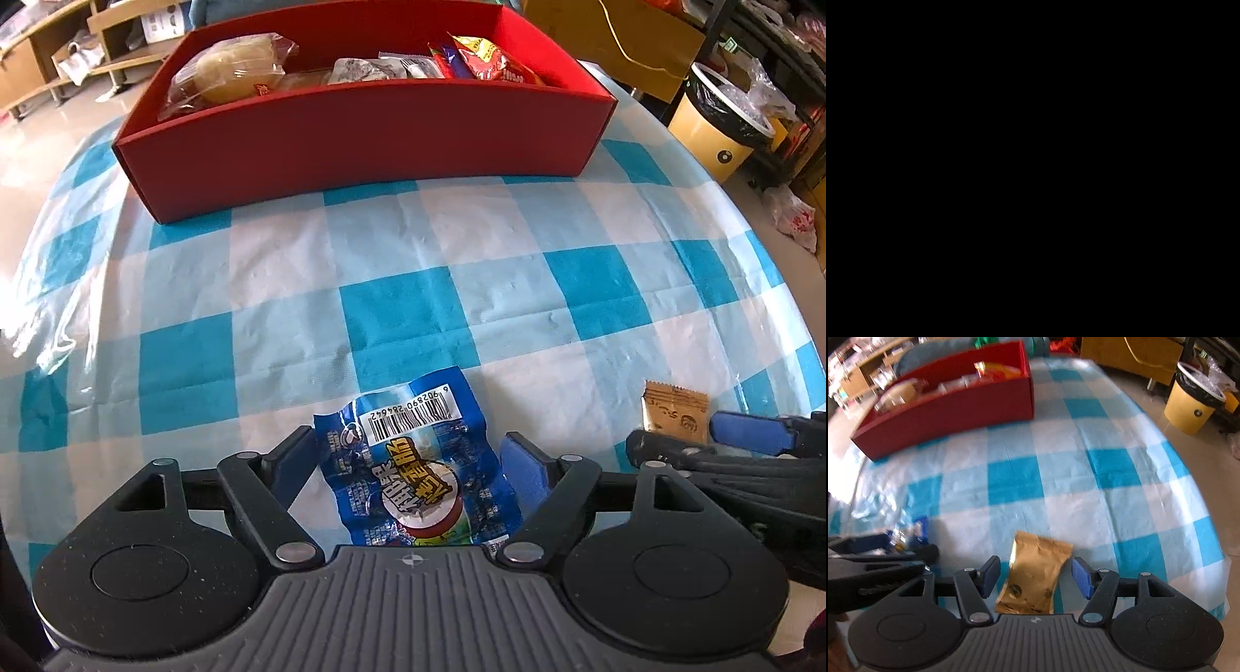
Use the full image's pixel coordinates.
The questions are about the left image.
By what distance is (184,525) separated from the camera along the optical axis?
6.1cm

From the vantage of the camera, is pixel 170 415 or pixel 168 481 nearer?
pixel 168 481

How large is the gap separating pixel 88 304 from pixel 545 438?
0.259 metres

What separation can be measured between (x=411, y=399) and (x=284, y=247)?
107 mm

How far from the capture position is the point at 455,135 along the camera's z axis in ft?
0.608

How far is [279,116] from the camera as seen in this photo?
0.151 meters

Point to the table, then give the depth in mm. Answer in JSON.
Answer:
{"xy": [414, 269], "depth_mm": 188}

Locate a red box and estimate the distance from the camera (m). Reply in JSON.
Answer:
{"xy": [362, 124], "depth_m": 0.169}

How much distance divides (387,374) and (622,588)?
133mm

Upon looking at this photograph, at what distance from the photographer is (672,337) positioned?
0.619 ft

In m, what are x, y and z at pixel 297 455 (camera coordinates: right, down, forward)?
(-0.037, 0.034, 0.118)

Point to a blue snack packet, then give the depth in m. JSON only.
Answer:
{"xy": [419, 465], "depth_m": 0.135}

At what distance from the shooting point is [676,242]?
21.9 cm

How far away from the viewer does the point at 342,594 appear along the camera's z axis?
5.0 centimetres

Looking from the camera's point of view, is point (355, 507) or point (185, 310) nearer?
point (355, 507)

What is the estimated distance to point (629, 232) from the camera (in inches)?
8.45

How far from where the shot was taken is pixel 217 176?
0.173 meters

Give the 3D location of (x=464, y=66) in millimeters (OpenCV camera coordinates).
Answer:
(35, -191, 207)

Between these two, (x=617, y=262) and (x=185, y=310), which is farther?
(x=617, y=262)

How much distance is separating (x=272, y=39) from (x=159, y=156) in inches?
4.84
